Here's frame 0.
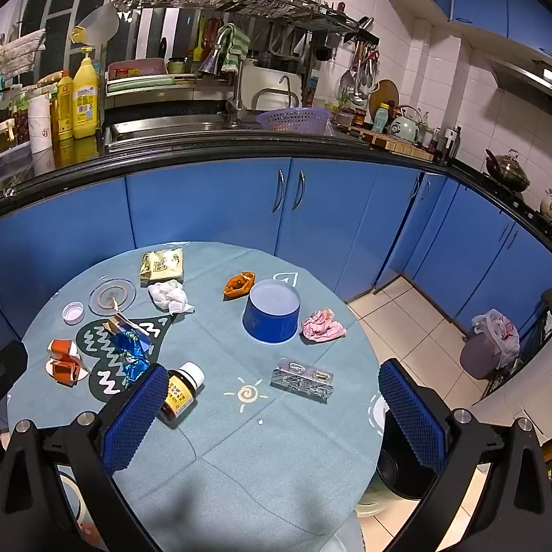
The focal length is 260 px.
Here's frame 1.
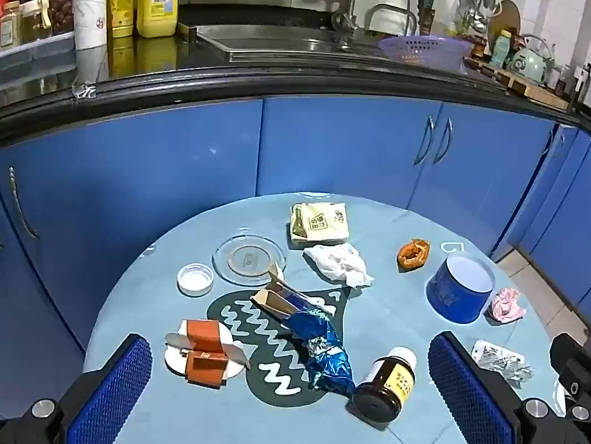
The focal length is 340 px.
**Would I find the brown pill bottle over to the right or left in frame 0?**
left

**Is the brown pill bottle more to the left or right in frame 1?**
right

